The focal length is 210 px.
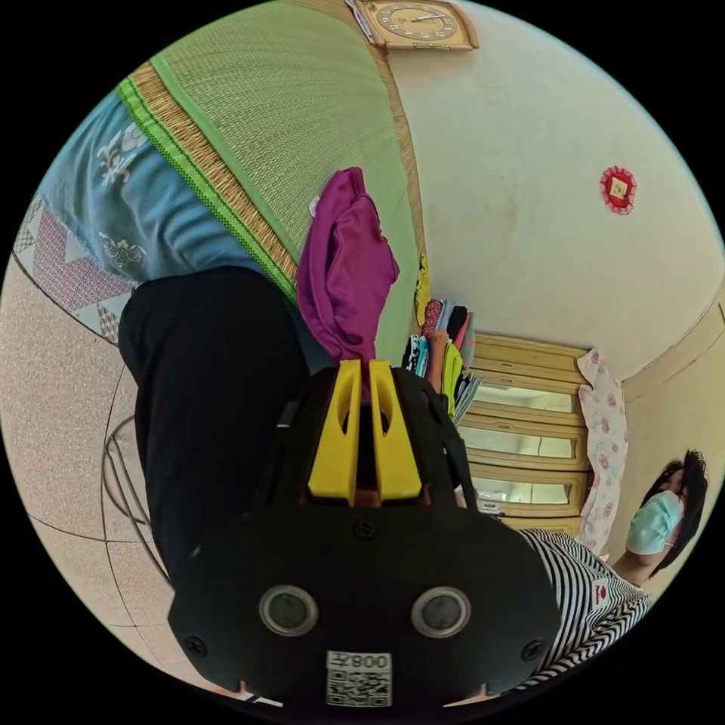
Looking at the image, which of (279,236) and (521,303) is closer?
(279,236)

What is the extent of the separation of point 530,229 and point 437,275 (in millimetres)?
727

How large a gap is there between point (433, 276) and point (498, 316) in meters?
0.69

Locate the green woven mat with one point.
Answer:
[295,106]

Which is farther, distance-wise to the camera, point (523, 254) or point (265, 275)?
point (523, 254)

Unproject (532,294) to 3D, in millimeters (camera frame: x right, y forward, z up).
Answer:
(1252, 1251, 563)

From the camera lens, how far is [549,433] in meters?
1.37

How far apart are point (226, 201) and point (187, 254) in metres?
0.08

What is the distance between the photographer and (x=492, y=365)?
169.3cm

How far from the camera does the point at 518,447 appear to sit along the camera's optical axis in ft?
4.71

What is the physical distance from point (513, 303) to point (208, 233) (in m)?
1.87

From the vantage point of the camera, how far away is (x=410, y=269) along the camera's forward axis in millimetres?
849

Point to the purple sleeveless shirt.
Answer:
(347, 269)

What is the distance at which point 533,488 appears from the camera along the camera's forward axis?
1275 mm

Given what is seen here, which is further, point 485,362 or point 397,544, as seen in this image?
point 485,362

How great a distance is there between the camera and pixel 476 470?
1477mm

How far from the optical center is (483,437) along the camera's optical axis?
1.56 metres

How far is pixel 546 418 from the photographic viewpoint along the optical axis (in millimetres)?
1415

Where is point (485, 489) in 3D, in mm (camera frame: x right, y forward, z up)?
(970, 1407, -964)
